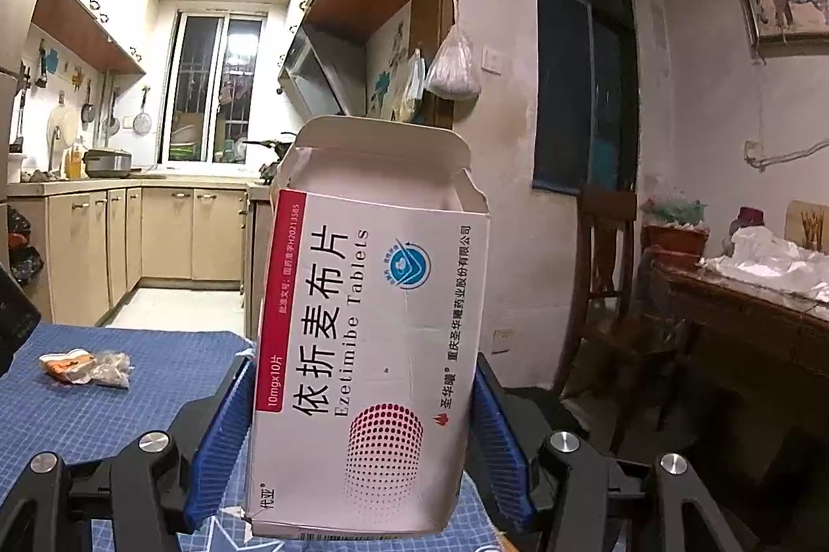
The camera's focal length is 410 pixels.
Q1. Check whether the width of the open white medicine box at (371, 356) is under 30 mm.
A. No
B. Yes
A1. A

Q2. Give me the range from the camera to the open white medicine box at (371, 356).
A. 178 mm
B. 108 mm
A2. B

